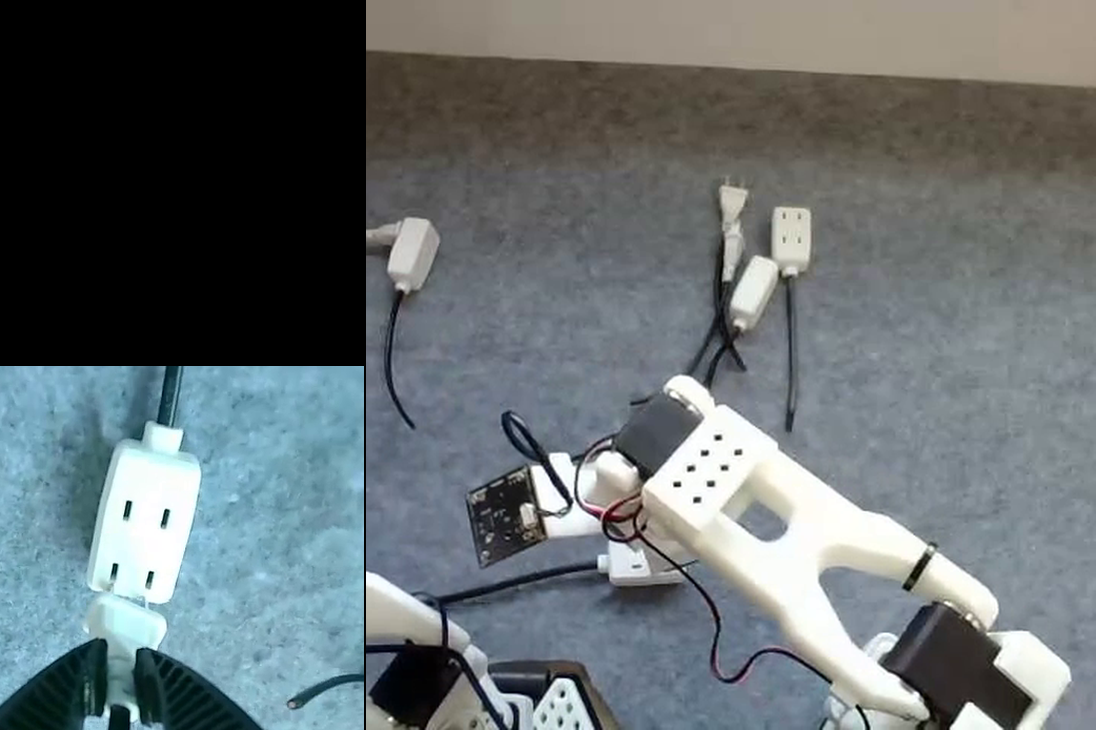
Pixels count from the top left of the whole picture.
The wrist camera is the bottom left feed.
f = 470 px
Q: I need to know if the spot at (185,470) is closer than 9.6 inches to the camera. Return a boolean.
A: true
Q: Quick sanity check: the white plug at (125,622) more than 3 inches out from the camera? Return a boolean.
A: true
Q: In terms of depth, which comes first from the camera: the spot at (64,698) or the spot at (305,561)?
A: the spot at (64,698)
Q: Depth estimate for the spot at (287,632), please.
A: 7.4 inches
